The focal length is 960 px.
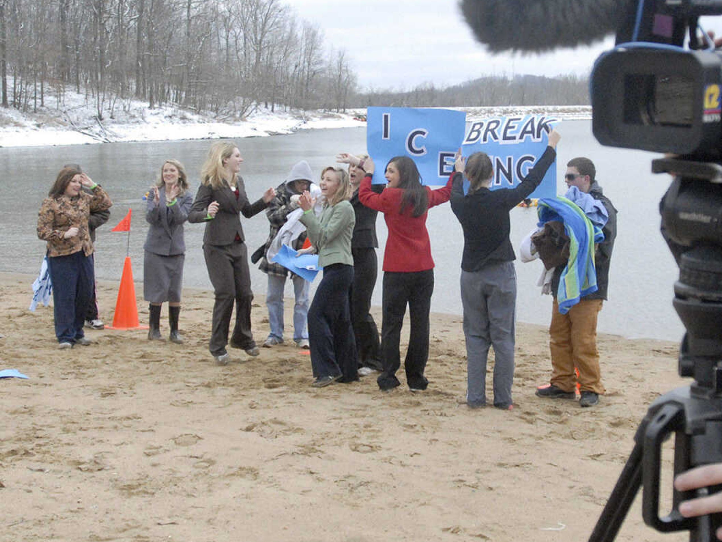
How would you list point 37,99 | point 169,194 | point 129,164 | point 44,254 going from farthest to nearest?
point 37,99
point 129,164
point 44,254
point 169,194

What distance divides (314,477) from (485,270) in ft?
7.19

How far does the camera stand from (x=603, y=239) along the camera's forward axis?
271 inches

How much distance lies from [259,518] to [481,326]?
272 centimetres

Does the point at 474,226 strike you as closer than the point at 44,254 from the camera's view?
Yes

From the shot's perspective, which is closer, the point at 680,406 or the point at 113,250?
the point at 680,406

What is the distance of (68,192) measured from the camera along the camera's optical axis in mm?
8877

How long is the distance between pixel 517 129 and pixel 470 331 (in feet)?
5.05

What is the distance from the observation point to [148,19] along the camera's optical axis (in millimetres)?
73331

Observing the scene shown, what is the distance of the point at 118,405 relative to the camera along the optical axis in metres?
6.64

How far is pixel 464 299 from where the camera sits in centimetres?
683

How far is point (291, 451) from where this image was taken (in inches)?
220

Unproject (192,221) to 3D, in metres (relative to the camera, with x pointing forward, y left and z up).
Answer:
(8.46, 1.47, 0.43)

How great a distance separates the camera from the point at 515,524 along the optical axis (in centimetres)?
446

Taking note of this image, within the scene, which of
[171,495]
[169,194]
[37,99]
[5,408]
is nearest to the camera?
[171,495]

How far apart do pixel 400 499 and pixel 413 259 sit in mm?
2639

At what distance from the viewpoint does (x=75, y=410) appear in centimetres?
648

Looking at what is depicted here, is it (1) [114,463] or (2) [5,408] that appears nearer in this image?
(1) [114,463]

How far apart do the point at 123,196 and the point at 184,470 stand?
18763 millimetres

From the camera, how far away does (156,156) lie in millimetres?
40356

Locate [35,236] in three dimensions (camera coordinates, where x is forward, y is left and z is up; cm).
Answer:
(1670, 558, 59)

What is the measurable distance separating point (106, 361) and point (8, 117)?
48119 mm

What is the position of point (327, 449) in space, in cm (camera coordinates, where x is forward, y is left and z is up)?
(564, 19, -105)
